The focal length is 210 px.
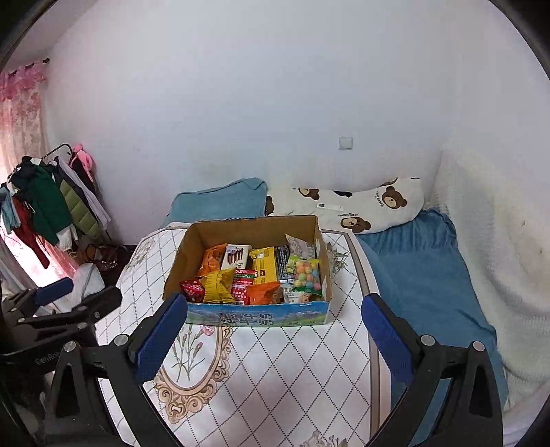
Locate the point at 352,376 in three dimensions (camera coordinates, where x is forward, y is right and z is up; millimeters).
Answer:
(330, 153, -281)

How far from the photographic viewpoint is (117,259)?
1779mm

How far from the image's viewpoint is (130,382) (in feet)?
0.151

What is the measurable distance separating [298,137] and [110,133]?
1413 mm

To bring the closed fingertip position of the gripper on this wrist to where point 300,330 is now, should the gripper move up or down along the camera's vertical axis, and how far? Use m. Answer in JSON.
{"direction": "down", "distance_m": 0.165}

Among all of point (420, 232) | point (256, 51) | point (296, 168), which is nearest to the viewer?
point (256, 51)

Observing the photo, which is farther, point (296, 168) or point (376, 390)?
point (296, 168)

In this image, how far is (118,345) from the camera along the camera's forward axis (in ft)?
0.201

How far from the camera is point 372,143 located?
107.8 cm

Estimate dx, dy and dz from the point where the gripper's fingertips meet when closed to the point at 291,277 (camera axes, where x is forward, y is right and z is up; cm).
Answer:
(34.9, 3.7, -6.3)

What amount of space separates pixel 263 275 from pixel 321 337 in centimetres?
19.1

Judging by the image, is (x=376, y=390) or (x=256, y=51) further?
(x=256, y=51)

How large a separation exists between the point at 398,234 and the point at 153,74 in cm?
175.1

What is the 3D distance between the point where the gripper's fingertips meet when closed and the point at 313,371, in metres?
0.323

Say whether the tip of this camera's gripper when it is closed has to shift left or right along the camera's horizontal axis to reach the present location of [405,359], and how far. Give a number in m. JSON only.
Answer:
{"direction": "right", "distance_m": 0.052}

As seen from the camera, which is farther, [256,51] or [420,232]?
[420,232]

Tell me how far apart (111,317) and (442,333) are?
3.777 ft

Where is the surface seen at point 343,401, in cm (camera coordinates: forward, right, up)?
(29.9, 13.1, -32.1)

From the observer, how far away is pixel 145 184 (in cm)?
143.7

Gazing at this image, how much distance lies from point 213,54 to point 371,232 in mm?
1322

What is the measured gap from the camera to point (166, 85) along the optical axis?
945 millimetres

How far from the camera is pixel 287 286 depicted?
0.454 meters

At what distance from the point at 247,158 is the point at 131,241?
1.592 meters

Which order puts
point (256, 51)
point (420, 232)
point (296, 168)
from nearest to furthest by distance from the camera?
point (256, 51)
point (420, 232)
point (296, 168)

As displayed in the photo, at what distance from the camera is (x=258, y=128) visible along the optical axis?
3.703ft

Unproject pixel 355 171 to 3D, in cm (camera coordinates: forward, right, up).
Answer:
(120.6, 49.3, 37.6)

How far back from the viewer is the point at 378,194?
113.0 cm
